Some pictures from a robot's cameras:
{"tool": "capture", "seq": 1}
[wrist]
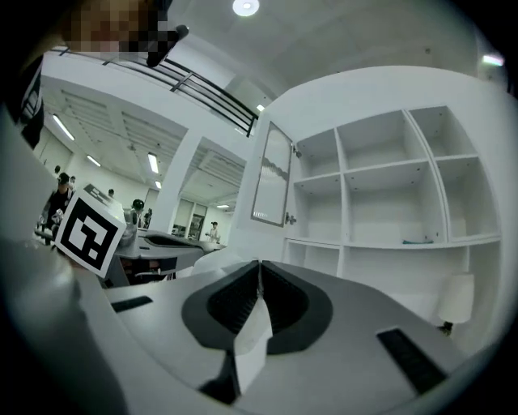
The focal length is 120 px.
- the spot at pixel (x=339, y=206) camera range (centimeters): 69
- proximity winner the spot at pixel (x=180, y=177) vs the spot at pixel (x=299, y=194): spot at pixel (x=299, y=194)
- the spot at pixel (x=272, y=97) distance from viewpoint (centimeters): 316
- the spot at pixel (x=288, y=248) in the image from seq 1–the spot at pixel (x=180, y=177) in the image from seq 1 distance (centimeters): 143
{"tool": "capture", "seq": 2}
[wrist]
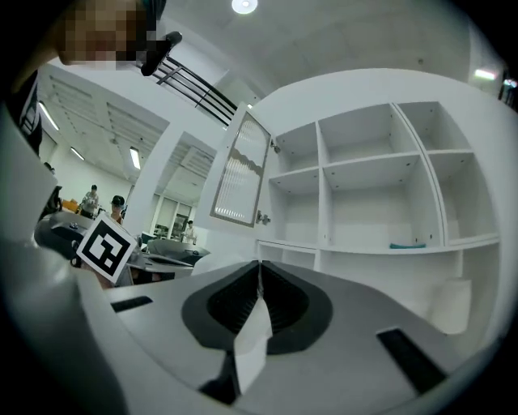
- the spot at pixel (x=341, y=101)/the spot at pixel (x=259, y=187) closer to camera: spot at pixel (x=259, y=187)
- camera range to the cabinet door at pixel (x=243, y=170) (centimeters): 52
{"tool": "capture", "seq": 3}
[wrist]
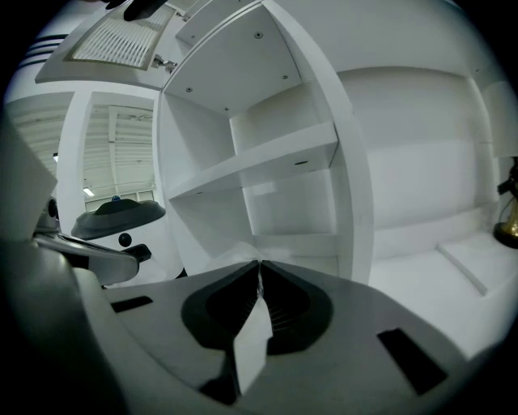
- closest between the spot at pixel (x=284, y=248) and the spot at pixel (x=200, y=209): spot at pixel (x=200, y=209)
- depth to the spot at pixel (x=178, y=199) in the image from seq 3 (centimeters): 21
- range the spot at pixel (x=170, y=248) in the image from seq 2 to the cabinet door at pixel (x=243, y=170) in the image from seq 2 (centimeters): 74
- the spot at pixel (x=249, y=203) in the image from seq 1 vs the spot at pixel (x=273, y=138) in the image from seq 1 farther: spot at pixel (x=273, y=138) in the image from seq 1
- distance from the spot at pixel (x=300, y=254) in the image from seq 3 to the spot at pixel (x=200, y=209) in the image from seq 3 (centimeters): 30
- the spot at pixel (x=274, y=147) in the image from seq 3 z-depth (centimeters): 9
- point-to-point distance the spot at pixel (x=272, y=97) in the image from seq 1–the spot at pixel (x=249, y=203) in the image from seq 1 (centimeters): 434
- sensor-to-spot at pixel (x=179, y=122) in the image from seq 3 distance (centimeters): 21
